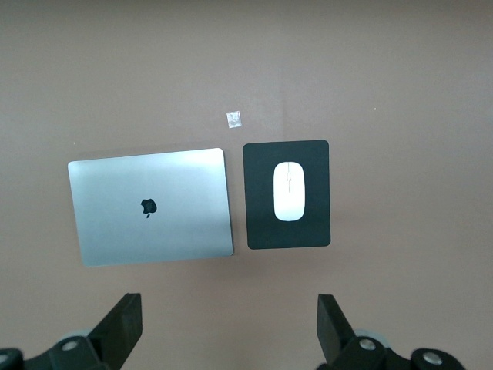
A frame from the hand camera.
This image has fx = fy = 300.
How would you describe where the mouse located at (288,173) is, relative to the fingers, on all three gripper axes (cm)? Move the gripper 8.5 cm to the right, 5.5 cm up and 41.2 cm forward.
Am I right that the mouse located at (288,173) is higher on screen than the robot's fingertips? Yes.
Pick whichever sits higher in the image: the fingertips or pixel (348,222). Pixel (348,222) is higher in the image.
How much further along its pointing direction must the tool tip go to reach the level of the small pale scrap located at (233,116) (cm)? About 41.4 cm.
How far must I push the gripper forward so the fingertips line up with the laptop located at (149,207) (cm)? Estimated 41.1 cm.
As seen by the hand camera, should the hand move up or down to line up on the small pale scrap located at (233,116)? Up, toward the small pale scrap located at (233,116).
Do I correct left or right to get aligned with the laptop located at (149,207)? The laptop located at (149,207)? left.
